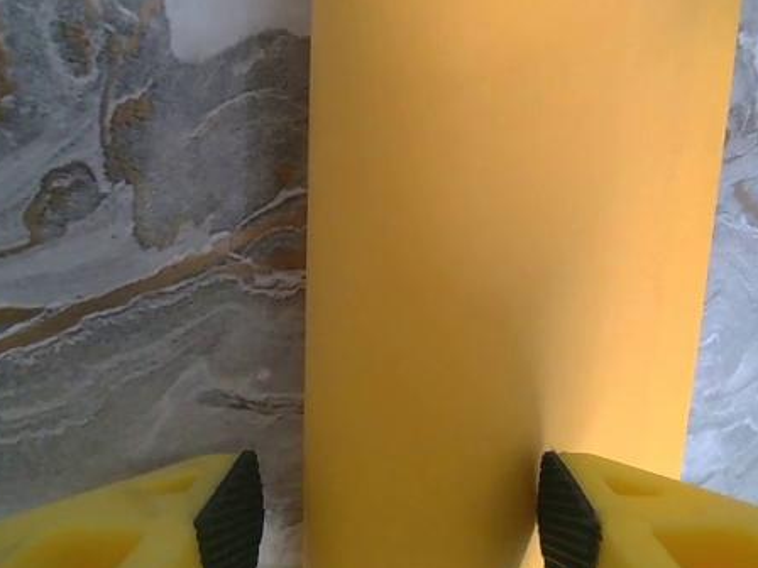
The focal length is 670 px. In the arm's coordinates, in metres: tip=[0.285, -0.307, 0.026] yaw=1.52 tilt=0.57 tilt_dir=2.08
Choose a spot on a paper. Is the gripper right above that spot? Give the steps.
Paper: at (518, 222)
Going straight down, the gripper lands at: (400, 488)
Offset right in the image ~ 0.017 m
Offset up in the image ~ 0.037 m
Image right, in the arm's axes = (cos(yaw), sin(yaw)) = (cos(1.52), sin(1.52)) = (0.051, 0.999)
Image up, in the arm's axes = (-sin(yaw), cos(yaw)) = (-0.999, 0.051)
Move = offset right * image right + offset up * image up = 0.017 * (0.051, 0.999) + 0.037 * (-0.999, 0.051) = (-0.036, 0.019) m
Target = tip + move = (0.285, -0.307) + (-0.036, 0.019) = (0.249, -0.288) m
Distance to move = sqrt((-0.036)**2 + 0.019**2) = 0.041 m
Lined up (within 0.02 m)? 0.041 >= 0.02, so no
